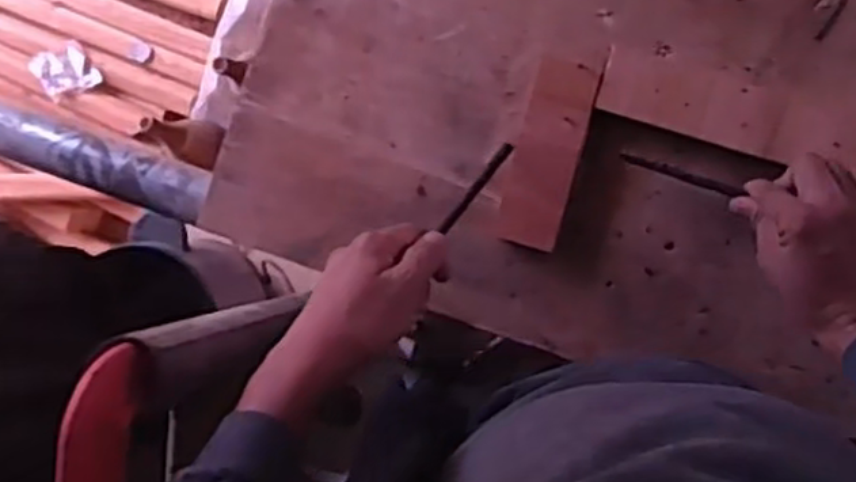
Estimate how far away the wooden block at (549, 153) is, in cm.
68.9
